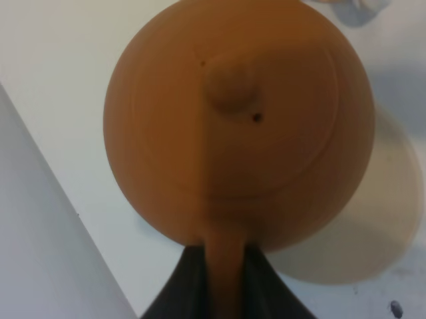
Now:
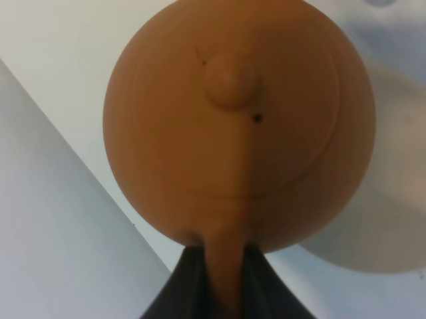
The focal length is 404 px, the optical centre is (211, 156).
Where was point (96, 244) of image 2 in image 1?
[31, 227]
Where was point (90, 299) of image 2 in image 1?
[16, 285]
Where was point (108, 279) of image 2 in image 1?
[39, 266]
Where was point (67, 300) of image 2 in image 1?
out of view
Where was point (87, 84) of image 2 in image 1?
[52, 55]
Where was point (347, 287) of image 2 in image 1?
hidden
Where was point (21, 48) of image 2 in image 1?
out of view
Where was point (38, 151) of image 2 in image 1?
out of view
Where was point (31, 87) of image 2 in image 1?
out of view
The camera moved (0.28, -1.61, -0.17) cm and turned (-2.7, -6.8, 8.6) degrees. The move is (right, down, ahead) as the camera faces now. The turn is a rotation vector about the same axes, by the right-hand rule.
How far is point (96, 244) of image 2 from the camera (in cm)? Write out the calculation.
Match in image 1: (31, 227)
Lens distortion: small
Corrected for the turn = (31, 227) rotated by (2.7, 6.8, -8.6) degrees = (97, 226)
Disparity in y = 226 - 244 = -18 px
Pixels from centre = 226 - 156 = 70 px
Depth = (focal length * move down - pixels from centre * move ahead) / disparity = (404 * (-1.61) - 70 * (-0.17)) / (-18) = (-650.44 - (-11.9)) / (-18) = -638.54 / (-18) = 35.5 cm
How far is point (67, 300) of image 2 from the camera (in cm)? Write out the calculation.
Match in image 1: out of view, so can't triangulate
Depth by eye ≈ 34.4 cm
